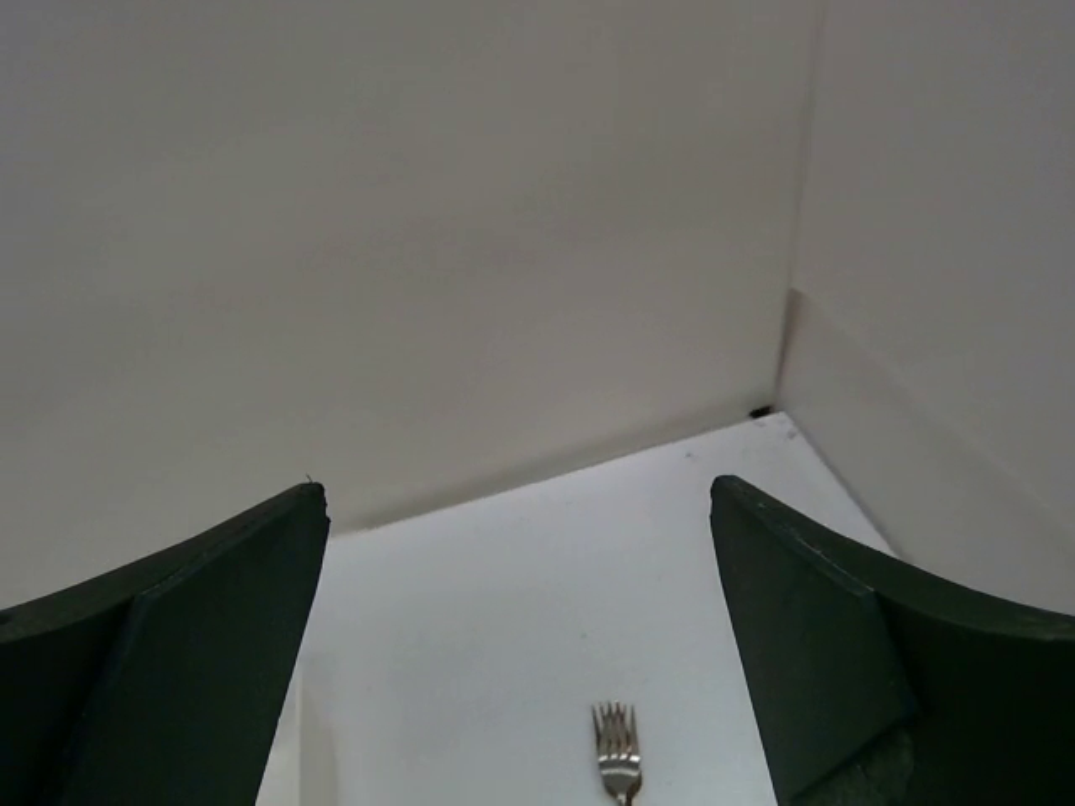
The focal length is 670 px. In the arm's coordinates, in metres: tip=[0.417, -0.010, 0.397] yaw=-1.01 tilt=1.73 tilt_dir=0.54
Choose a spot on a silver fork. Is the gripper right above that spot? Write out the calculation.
Silver fork: at (613, 721)
Spot straight below the gripper: below the image
Error right in the image ≈ 0.001 m
Error up in the image ≈ 0.107 m
Image right, in the arm's axes = (cos(yaw), sin(yaw)) = (cos(-1.01), sin(-1.01)) = (0.532, -0.847)
Image up, in the arm's axes = (-sin(yaw), cos(yaw)) = (0.847, 0.532)
Move = error right * image right + error up * image up = 0.001 * (0.532, -0.847) + 0.107 * (0.847, 0.532) = (0.091, 0.056) m
New position = tip + move = (0.417, -0.010) + (0.091, 0.056) = (0.508, 0.046) m
Distance to move = sqrt(0.091^2 + 0.056^2) = 0.107 m
Lined up (within 0.02 m)? 0.107 >= 0.02, so no
